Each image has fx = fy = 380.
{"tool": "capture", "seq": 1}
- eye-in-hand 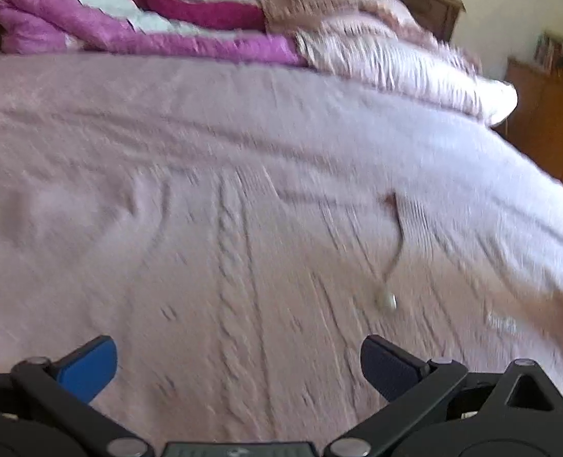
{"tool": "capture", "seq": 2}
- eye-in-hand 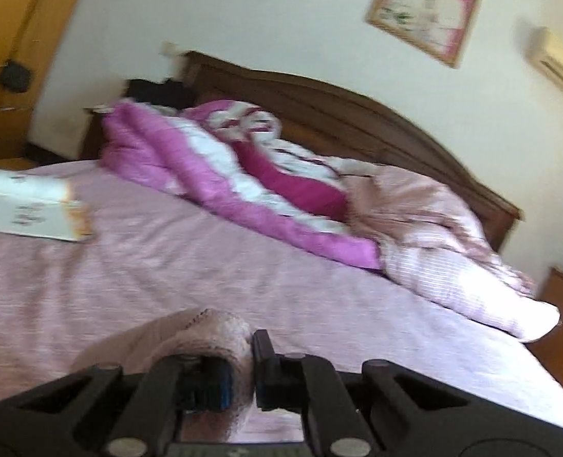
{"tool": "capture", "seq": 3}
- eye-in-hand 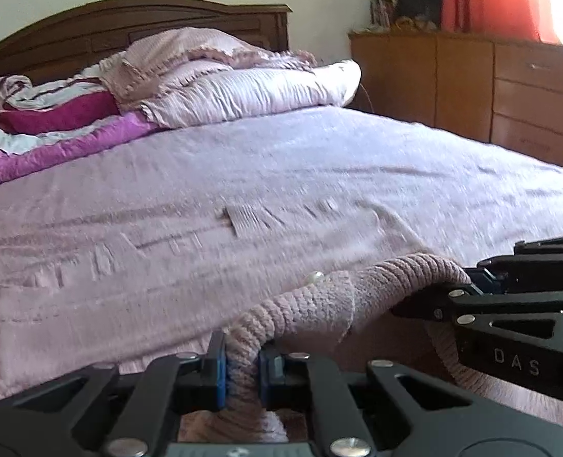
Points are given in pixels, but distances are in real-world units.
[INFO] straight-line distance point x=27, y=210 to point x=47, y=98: 992 mm
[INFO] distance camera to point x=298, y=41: 2228 mm
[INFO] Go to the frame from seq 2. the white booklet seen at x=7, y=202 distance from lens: 515 mm
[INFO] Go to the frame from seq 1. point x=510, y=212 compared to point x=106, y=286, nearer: Point x=106, y=286
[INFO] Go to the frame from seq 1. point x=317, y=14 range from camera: 1074 mm
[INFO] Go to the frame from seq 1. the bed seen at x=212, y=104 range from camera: 581 mm
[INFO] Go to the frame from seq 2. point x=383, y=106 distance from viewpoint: 1891 mm
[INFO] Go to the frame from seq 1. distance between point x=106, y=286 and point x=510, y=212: 558 mm
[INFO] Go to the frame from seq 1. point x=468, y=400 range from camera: 82 mm
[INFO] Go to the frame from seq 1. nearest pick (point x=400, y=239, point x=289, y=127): Point x=400, y=239
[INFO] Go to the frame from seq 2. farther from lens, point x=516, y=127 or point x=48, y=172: Point x=516, y=127
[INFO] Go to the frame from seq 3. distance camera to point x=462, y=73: 1629 mm
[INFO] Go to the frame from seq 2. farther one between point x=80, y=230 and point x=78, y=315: Point x=80, y=230
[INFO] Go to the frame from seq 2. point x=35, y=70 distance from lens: 1822 mm
